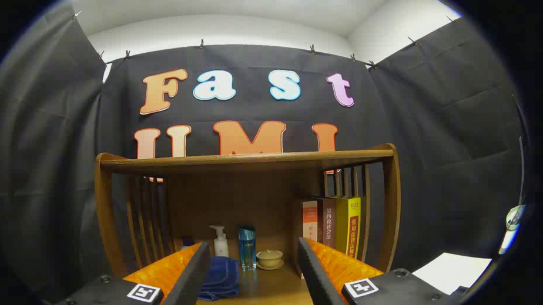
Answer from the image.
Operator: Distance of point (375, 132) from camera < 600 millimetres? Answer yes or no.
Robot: no
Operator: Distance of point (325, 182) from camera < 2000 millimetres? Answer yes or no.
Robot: yes
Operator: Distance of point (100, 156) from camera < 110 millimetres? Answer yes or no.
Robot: no
